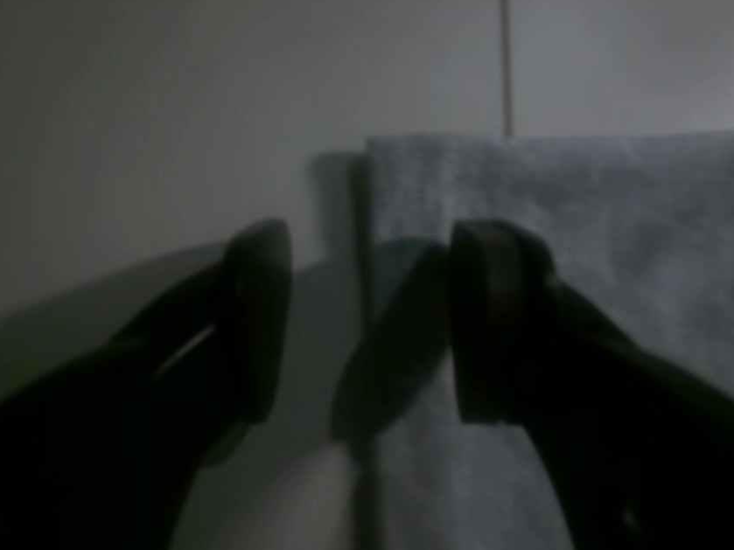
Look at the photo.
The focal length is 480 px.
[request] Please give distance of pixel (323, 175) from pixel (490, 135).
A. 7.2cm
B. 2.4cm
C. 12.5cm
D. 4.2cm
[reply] D.
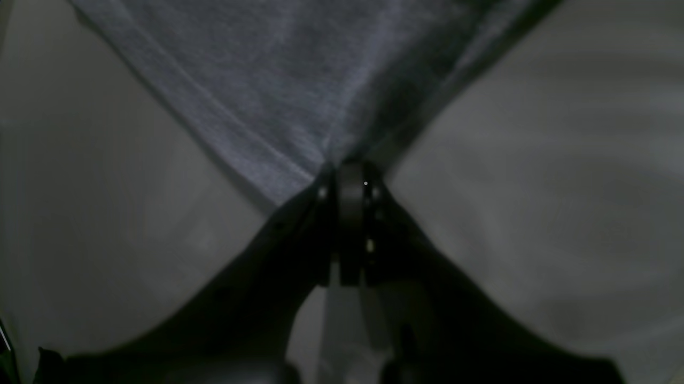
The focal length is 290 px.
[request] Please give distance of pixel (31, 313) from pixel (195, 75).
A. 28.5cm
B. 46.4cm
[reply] A.
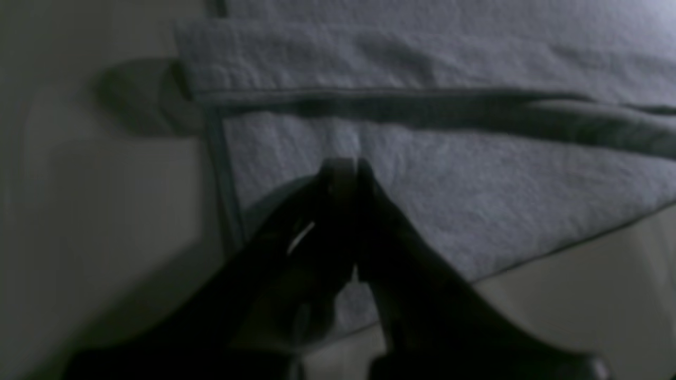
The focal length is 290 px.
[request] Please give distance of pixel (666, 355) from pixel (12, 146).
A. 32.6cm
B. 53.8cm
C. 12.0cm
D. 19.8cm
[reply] A.
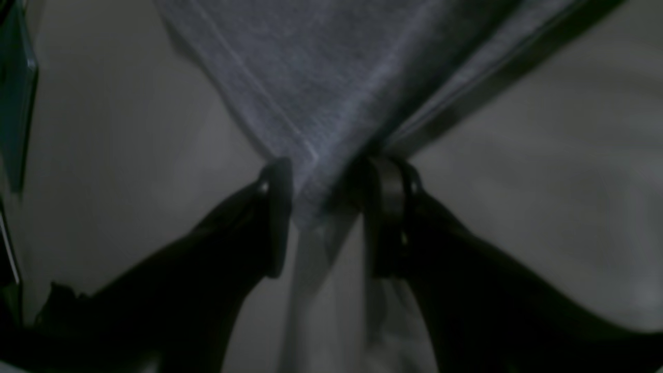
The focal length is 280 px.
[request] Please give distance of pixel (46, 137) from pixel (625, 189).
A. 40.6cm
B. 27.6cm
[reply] A.
